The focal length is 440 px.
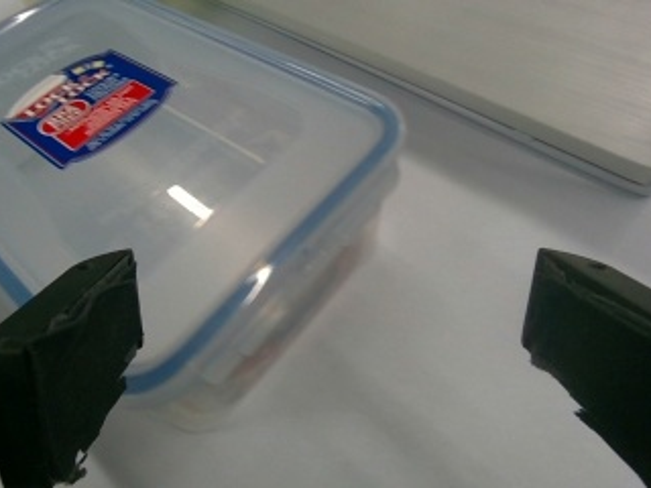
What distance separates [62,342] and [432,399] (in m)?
0.132

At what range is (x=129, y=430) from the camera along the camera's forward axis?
0.521 ft

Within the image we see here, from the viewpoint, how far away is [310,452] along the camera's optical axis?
15.3cm

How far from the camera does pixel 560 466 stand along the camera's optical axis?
0.149 meters

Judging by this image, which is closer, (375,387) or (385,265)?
(375,387)

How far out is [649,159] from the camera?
198mm

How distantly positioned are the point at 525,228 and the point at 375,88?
0.116m

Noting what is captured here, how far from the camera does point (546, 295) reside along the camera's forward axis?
88mm

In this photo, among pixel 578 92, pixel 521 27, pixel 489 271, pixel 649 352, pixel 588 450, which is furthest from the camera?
pixel 521 27

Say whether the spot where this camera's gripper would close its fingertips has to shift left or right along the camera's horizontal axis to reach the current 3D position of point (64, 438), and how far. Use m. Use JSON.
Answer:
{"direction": "left", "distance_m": 0.039}

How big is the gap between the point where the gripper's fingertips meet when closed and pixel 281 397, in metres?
0.074

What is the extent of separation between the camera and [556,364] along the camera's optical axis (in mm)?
86

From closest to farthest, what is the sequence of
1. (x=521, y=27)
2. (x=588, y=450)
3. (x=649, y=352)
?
1. (x=649, y=352)
2. (x=588, y=450)
3. (x=521, y=27)

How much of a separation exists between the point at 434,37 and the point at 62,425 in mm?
261

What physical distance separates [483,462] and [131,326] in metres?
0.125

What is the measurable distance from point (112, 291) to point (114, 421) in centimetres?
11.0

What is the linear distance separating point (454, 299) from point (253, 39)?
215 mm

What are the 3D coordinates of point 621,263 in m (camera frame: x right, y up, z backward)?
(0.121, -0.008, -0.189)

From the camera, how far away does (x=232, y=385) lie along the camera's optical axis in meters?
0.167

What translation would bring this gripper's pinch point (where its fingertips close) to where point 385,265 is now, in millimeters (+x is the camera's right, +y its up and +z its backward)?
(25, -3, -80)

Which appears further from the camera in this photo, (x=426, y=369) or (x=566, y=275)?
(x=426, y=369)

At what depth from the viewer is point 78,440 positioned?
6.6cm

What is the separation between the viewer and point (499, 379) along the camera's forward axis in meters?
0.165

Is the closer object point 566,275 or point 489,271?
point 566,275

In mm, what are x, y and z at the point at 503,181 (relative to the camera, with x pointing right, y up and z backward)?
(84, 29, -215)

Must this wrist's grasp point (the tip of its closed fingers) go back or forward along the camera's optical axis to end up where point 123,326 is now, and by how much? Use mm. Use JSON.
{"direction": "back", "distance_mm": 32}

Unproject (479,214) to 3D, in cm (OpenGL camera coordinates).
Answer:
(6.9, 1.3, -20.5)
